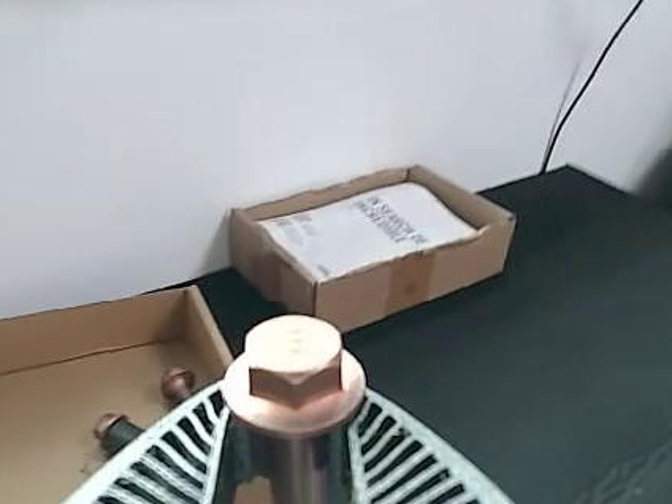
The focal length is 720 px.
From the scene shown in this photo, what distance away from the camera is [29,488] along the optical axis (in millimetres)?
364

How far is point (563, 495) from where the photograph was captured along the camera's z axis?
412 millimetres

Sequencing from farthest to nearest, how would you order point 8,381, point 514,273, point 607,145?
point 607,145 → point 514,273 → point 8,381

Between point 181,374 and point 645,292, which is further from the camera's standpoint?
point 645,292

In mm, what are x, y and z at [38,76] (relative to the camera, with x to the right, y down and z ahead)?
(-167, -98, 411)

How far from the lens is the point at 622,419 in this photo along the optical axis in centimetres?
47.5

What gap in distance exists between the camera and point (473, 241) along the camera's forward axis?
1.866ft

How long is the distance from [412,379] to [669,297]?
0.922ft

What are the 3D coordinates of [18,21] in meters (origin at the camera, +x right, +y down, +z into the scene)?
(-0.169, -0.122, 0.390)

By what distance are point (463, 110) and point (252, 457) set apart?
1.934 feet

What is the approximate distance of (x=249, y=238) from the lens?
0.537m

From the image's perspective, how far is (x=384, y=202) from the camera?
615mm

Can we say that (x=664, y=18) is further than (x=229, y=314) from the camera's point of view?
Yes

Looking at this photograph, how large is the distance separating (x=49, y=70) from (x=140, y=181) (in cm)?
9.6

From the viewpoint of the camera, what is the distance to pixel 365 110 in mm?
589

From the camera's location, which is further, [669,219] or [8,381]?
[669,219]

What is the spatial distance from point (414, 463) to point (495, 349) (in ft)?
1.432

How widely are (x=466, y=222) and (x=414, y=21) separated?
17.1 cm

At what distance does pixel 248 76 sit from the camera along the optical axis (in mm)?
503

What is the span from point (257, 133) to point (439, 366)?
0.214 meters

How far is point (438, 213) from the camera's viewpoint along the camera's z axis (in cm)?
61.0

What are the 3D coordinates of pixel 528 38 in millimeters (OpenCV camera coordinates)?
(182, -202, 683)

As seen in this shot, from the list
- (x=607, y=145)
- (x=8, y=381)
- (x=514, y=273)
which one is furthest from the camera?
(x=607, y=145)
